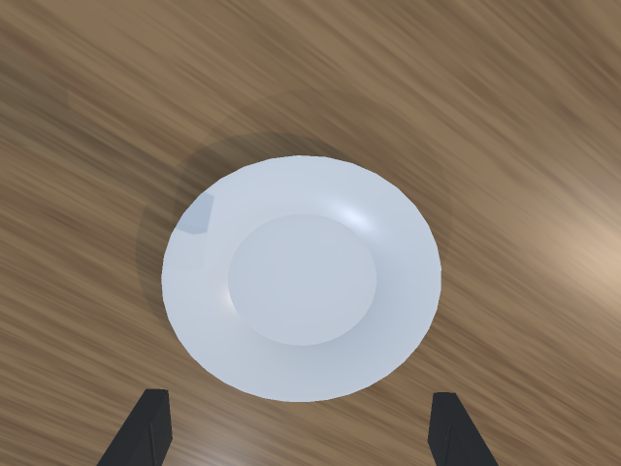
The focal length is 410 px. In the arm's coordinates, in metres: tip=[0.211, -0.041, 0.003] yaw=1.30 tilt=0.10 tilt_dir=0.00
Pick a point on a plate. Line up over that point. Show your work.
Plate: pixel (301, 279)
Going straight down, the gripper lands at: (298, 284)
Gap right in the image: about 0.001 m
Gap up in the image: about 0.003 m
Image right, in the arm's axes = (cos(yaw), sin(yaw)) = (cos(1.30), sin(1.30)) = (0.267, 0.964)
Image up, in the arm's axes = (-sin(yaw), cos(yaw)) = (-0.964, 0.267)
Move = gap right * image right + gap up * image up = 0.001 * (0.267, 0.964) + 0.003 * (-0.964, 0.267) = (-0.003, 0.002) m
Target = tip + move = (0.211, -0.041) + (-0.003, 0.002) = (0.208, -0.039) m
Length of the move = sqrt((-0.003)^2 + 0.002^2) = 0.004 m
Already lined up (within 0.02 m)? 0.004 < 0.02, so yes
